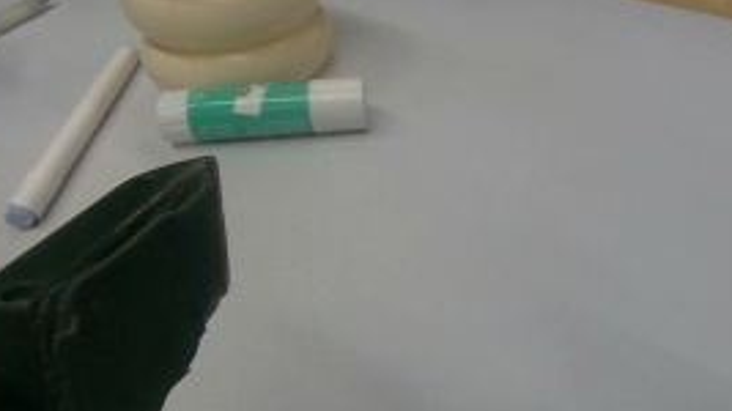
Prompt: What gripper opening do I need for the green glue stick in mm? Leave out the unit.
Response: 23

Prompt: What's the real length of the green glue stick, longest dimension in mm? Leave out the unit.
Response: 95

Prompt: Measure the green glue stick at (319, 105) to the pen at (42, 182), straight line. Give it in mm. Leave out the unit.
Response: 121

